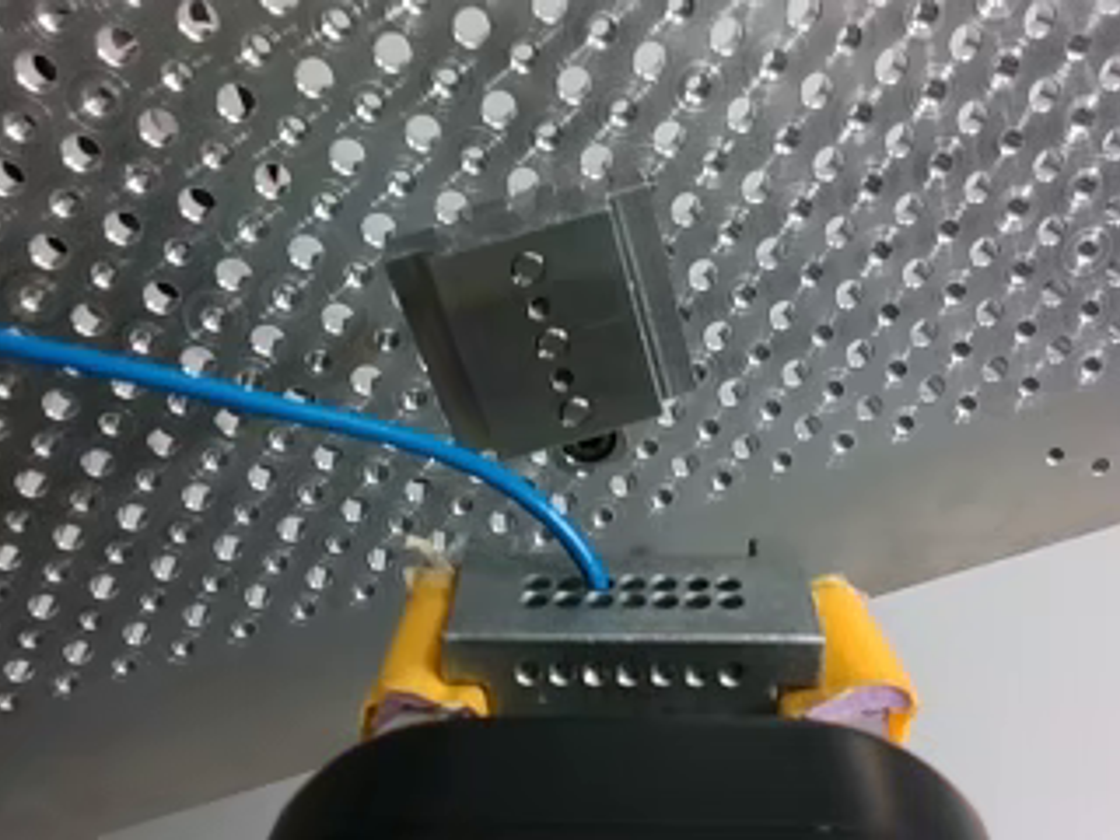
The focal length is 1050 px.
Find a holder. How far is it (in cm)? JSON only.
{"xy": [544, 323], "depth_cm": 17.5}
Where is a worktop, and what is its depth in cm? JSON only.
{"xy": [964, 229], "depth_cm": 30.0}
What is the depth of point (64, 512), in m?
0.308
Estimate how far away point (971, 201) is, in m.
0.296
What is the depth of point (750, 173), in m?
0.284
